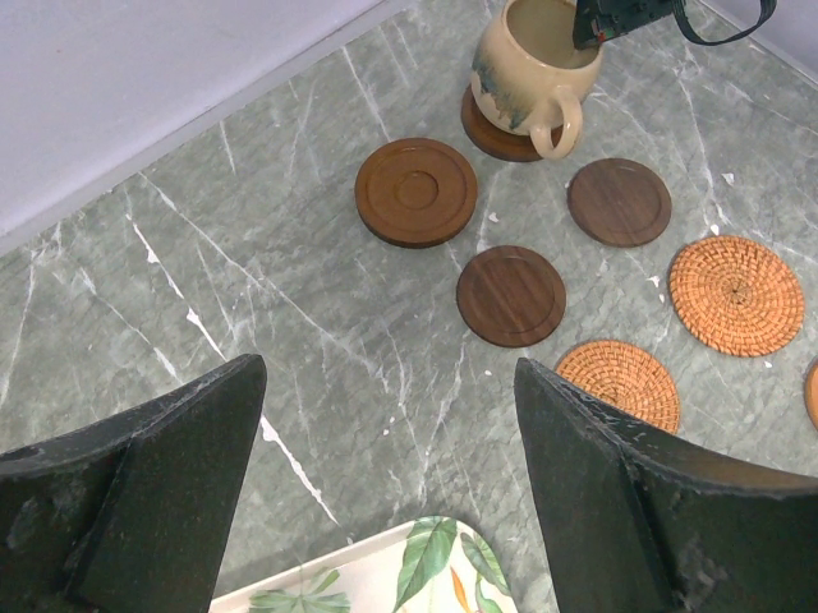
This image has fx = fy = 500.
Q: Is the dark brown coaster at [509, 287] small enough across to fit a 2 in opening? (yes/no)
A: no
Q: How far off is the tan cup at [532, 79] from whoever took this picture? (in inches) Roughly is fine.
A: Estimated at 15 in.
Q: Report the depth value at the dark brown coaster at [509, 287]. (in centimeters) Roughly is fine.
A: Somewhere near 42 cm.
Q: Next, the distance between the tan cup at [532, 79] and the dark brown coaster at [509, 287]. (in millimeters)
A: Roughly 162 mm.
